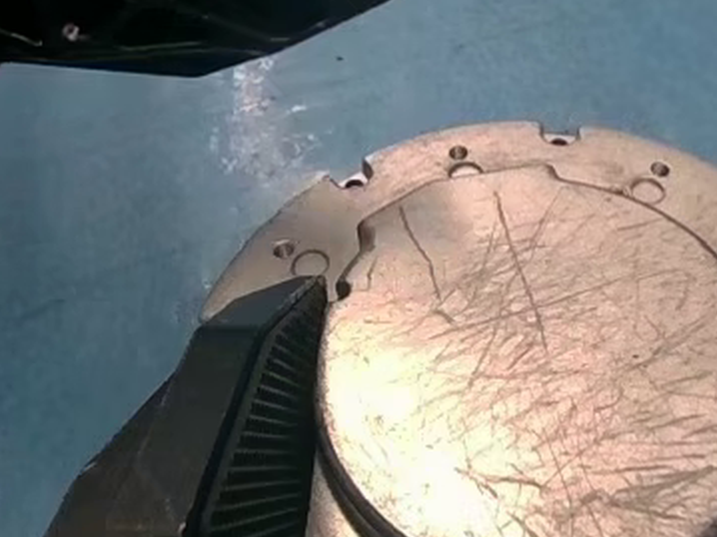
### Please compute the straight-line distance between the spot at pixel [518, 372] and the spot at pixel [242, 158].
4.3 inches

### What distance separates the spot at pixel [320, 502] from the camera?
Close to 3.5 inches.

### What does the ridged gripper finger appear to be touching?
A scratched metal part

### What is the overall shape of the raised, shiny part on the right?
Round, like a disc

### I'm trying to figure out how much farther back the spot at pixel [420, 54] is than the spot at pixel [670, 442]. Any idea?
Roughly 4.7 inches.

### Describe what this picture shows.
A black, ridged gripper finger is up against a scratched, round metal part with small holes and notches around its rim, lying on a blue surface.

